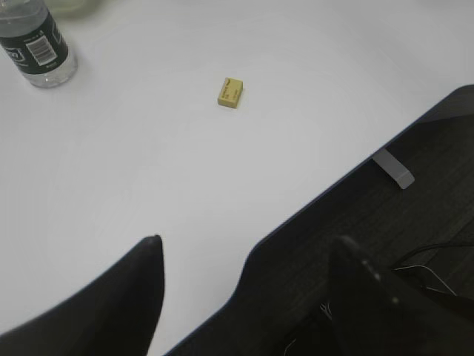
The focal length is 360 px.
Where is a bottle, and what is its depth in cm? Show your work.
Location: (32, 40)
Endpoints: (8, 54), (56, 27)
Size in pixels = √((56 − 8)² + (54 − 27)²) = 55 px
Physical size ≈ 5.2 cm
Distance = focal length × physical size / size in pixels = 360 × 5.2 / 55 = 34.0 cm
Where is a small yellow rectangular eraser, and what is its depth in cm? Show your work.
Location: (229, 96)
Endpoints: (221, 90), (240, 96)
Size in pixels = √((240 − 221)² + (96 − 90)²) = 20 px
Physical size ≈ 2.2 cm
Distance = focal length × physical size / size in pixels = 360 × 2.2 / 20 = 39.6 cm
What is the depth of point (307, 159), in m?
0.37
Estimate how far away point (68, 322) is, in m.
0.07
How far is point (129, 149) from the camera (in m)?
0.38
